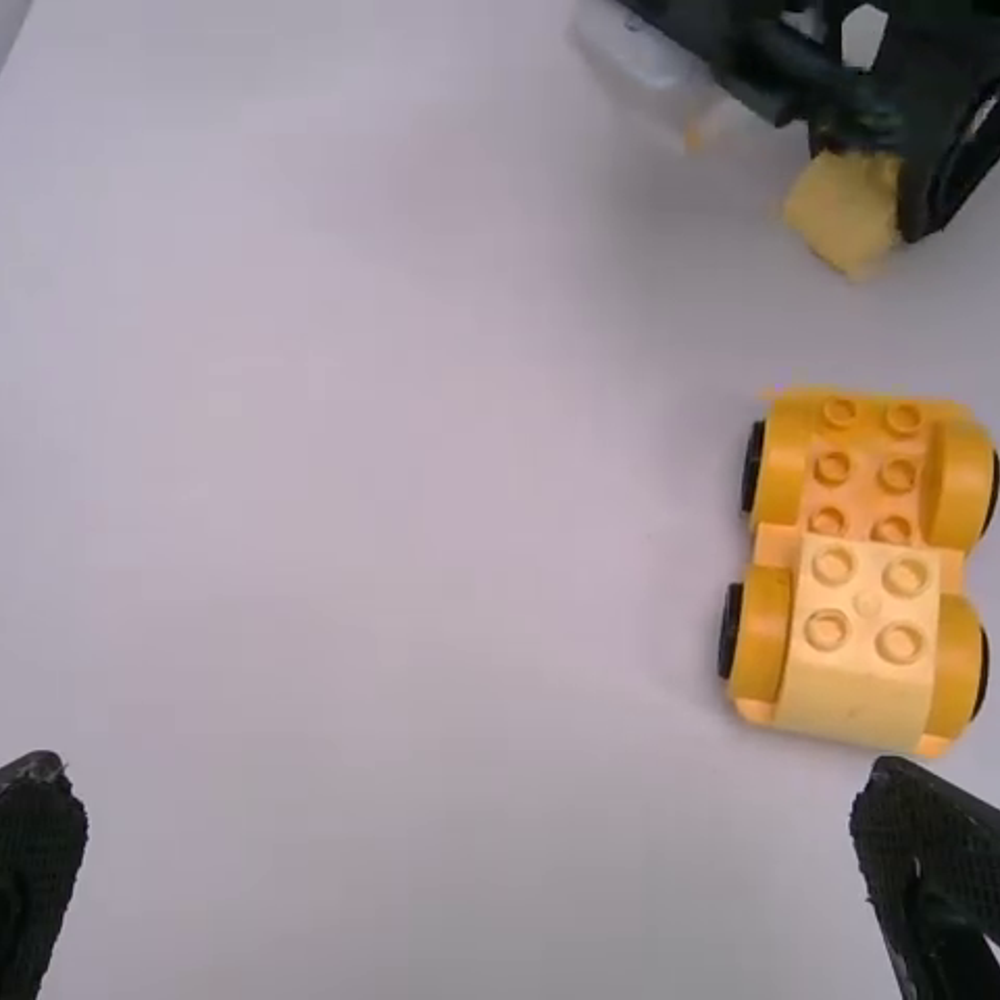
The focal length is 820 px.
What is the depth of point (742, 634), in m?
0.205
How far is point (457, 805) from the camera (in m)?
0.241
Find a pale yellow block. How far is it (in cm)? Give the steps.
Pixel: (861, 667)
Edges: (847, 741), (879, 545)
Size in the image = sqrt((879 - 847)**2 + (741 - 545)**2) = 199 px
Actual size ~ 4.9 cm
Distance = focal length * actual size / size in the image = 820 * 4.9 / 199 = 20.2 cm
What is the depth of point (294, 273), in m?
0.311
